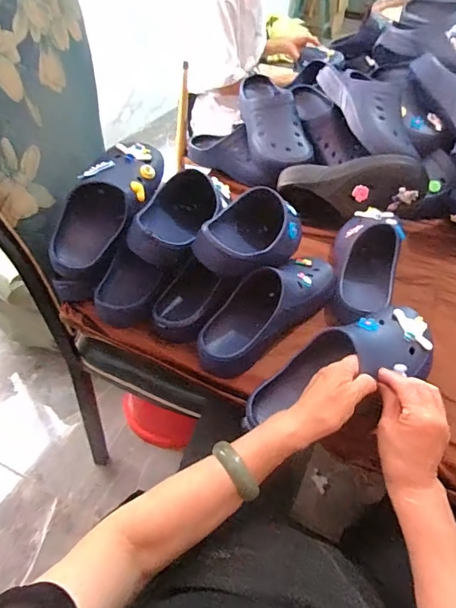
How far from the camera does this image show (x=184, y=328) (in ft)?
1.963

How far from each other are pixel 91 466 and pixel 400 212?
0.947 metres

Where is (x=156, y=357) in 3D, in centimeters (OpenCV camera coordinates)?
(-10.5, 7.9, 62.2)

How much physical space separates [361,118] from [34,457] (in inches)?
101.87

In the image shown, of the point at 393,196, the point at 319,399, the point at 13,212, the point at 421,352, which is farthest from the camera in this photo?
the point at 393,196

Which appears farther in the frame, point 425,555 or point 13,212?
point 13,212

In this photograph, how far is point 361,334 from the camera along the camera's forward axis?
523 mm

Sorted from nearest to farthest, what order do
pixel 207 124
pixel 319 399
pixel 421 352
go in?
pixel 319 399 → pixel 421 352 → pixel 207 124

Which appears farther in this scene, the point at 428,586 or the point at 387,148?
the point at 387,148

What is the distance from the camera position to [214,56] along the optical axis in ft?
4.137

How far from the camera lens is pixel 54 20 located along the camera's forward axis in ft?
2.160

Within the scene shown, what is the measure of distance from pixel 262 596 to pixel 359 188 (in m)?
0.666

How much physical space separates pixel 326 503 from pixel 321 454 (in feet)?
0.383

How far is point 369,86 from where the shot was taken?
2.744 feet

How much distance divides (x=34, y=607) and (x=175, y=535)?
14.1 centimetres

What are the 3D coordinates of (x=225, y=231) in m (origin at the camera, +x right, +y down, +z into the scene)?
(-0.004, -0.105, 0.612)

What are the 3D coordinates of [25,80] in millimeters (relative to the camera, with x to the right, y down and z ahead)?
(-289, -319, 599)

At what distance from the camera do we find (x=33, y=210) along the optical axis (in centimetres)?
63.4

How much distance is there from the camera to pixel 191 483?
41.2 cm

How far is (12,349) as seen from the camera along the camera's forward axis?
1390mm

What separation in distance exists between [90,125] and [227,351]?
52.5 centimetres

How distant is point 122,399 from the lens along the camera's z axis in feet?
3.892

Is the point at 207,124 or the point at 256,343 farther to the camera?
the point at 207,124
